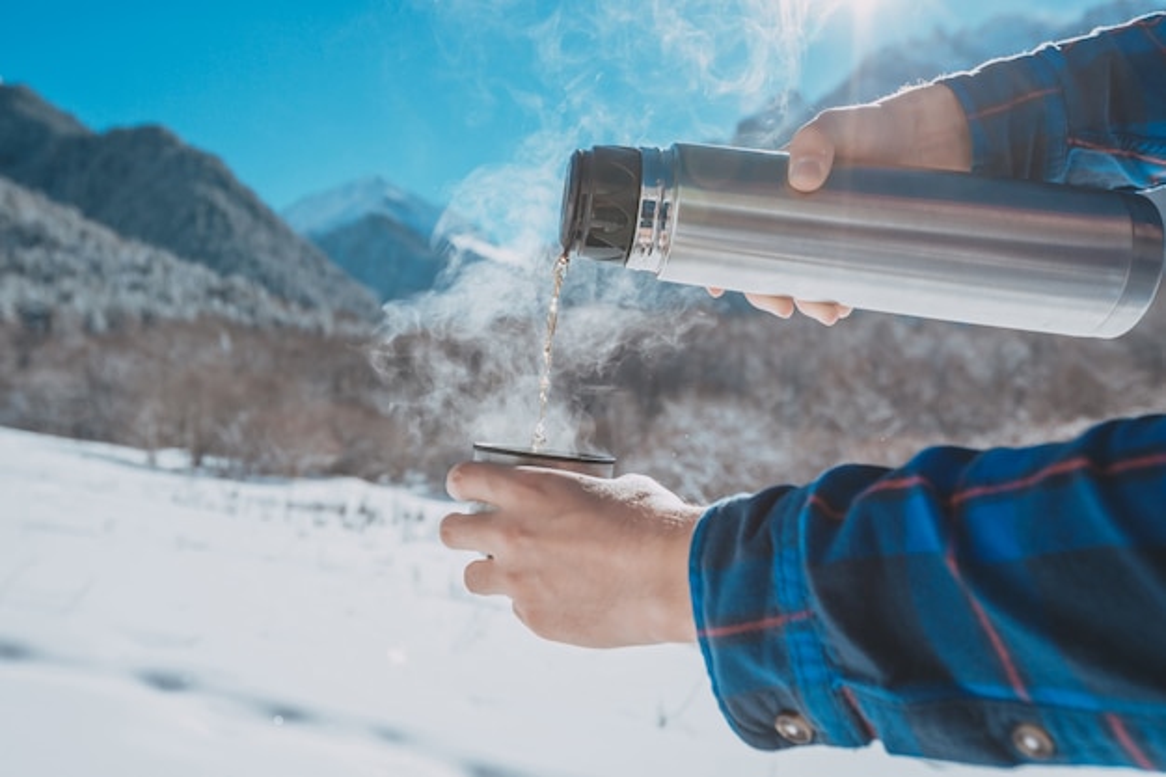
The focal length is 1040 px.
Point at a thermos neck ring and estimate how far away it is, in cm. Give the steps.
Location: (654, 211)
Opposite edges: (647, 271), (660, 149)
Size in the image = √((660 - 647)² + (271 - 149)²) = 123 px
Physical size ≈ 6.4 cm
Distance from the camera = focal length · physical size / size in the image = 1040 · 6.4 / 123 = 54.1 cm
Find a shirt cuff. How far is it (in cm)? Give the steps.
Location: (764, 627)
Opposite edges: (729, 500), (799, 744)
Size in the image = √((799 - 729)² + (744 - 500)²) = 254 px
Physical size ≈ 9.8 cm
Distance from the camera = focal length · physical size / size in the image = 1040 · 9.8 / 254 = 40.1 cm
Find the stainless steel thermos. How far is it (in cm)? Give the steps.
Location: (874, 239)
Opposite edges: (567, 200), (1159, 272)
Size in the image = √((1159 - 567)² + (272 - 200)²) = 596 px
Physical size ≈ 32.6 cm
Distance from the camera = focal length · physical size / size in the image = 1040 · 32.6 / 596 = 56.9 cm
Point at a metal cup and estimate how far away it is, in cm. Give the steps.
Location: (546, 459)
Opposite edges: (474, 451), (613, 466)
Size in the image = √((613 - 474)² + (466 - 451)²) = 140 px
Physical size ≈ 6.6 cm
Distance from the camera = focal length · physical size / size in the image = 1040 · 6.6 / 140 = 49.0 cm
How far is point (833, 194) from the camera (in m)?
0.560
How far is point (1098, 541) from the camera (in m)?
0.338
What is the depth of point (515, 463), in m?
0.480
